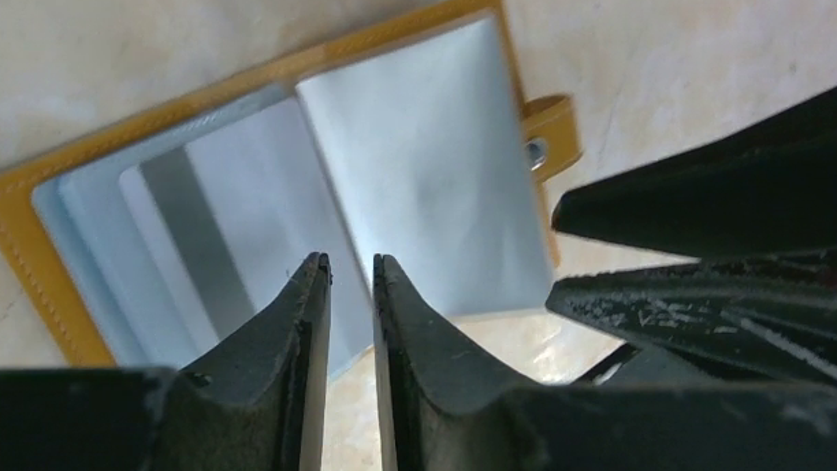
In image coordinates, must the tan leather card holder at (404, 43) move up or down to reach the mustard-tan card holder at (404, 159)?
Down.
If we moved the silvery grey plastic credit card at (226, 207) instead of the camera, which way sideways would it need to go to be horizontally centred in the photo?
Right.
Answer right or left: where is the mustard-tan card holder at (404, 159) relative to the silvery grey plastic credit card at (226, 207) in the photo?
Right.
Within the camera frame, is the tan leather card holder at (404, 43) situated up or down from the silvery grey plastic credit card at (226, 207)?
Up.
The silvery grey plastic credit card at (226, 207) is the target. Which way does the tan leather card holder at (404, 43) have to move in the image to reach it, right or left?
Left.
